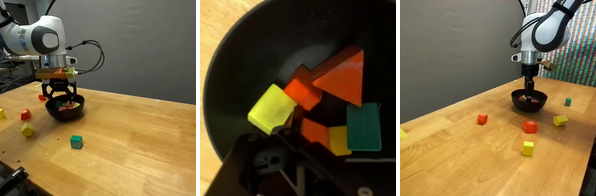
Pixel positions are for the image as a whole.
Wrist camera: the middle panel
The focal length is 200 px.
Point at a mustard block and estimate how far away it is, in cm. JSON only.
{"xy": [339, 141], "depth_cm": 18.9}
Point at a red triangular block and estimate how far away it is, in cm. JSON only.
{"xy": [347, 79], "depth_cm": 15.6}
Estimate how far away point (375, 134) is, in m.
0.162
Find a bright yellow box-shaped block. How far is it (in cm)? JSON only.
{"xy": [272, 108], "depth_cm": 16.6}
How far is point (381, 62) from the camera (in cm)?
18.3
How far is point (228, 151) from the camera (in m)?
0.153
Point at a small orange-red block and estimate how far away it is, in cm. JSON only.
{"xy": [304, 93], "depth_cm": 16.3}
